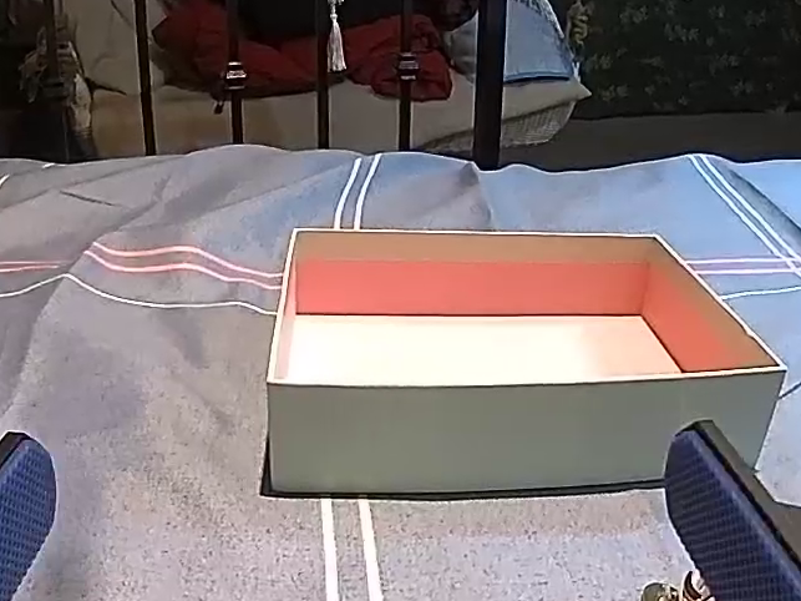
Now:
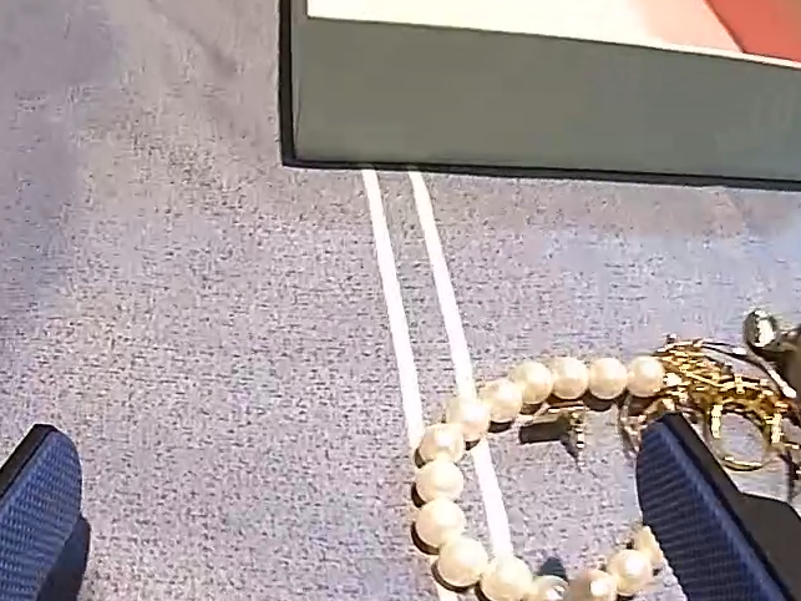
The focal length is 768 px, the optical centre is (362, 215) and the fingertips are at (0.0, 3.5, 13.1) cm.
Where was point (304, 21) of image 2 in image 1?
[280, 387]
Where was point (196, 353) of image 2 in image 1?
out of view
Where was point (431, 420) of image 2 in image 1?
out of view
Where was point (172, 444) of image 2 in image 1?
out of view
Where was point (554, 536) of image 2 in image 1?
out of view
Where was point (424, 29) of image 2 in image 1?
[375, 389]
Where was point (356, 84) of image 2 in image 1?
[321, 433]
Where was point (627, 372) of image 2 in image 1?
out of view
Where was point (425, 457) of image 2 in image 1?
out of view
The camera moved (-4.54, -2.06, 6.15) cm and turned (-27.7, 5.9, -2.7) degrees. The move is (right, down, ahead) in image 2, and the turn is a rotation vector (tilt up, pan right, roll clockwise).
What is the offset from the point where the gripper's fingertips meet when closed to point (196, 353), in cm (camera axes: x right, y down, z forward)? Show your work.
Same point in image 1: out of view, so can't triangulate
Estimated depth: about 16.9 cm
Right of the camera: about -3.8 cm
Down from the camera: about 3.1 cm
From the fingertips = (right, down, depth) - fingertips = (-3.8, 3.1, 16.9) - (0.0, 3.5, 13.1) = (-3.8, -0.4, 3.8) cm
Would closing now pinch that exact spot? no
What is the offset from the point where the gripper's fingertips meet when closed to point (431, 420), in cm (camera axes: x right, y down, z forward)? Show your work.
Same point in image 1: out of view, so can't triangulate
Estimated depth: about 16.5 cm
Right of the camera = (x - centre x) * depth / focal length = (431 - 362) * 16.5 / 768 = 1.5 cm
Down from the camera = (y - centre y) * depth / focal length = (420 - 215) * 16.5 / 768 = 4.4 cm
From the fingertips = (right, down, depth) - fingertips = (1.5, 4.4, 16.5) - (0.0, 3.5, 13.1) = (1.5, 0.9, 3.4) cm
Would closing now pinch that exact spot? no
